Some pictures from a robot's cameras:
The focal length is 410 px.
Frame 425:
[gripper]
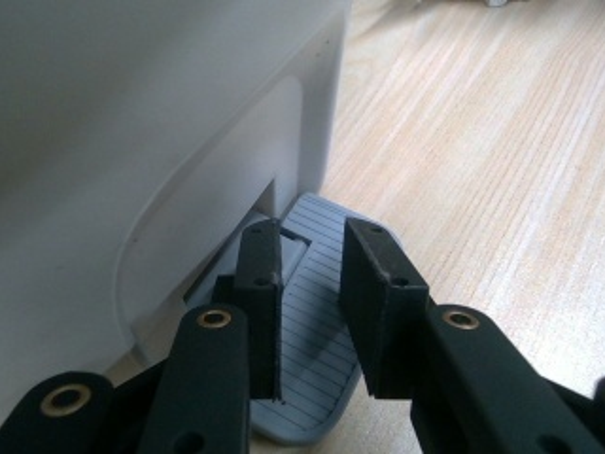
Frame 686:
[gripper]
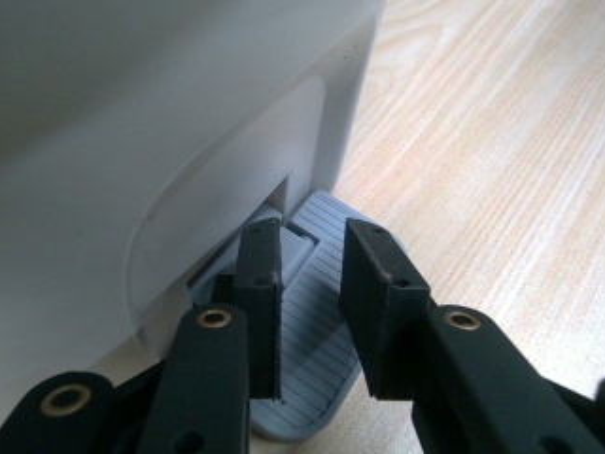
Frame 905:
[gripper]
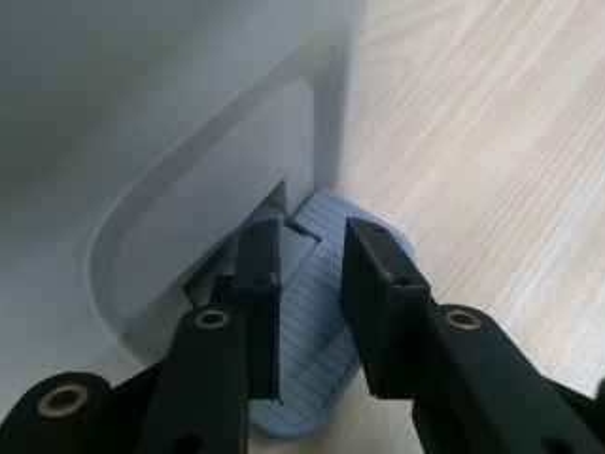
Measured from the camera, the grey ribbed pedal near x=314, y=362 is 4 inches away.
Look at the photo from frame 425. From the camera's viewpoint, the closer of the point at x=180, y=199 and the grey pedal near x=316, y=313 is the point at x=180, y=199.
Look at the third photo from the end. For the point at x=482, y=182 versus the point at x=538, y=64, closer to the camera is the point at x=482, y=182.
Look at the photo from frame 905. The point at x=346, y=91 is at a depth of 4 inches.
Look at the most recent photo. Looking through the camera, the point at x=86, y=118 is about 2 inches away.
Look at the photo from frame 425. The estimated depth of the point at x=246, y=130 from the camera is 3 inches.
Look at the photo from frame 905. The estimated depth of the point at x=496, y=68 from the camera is 7 inches.
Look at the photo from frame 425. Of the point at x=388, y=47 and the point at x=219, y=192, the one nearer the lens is the point at x=219, y=192.
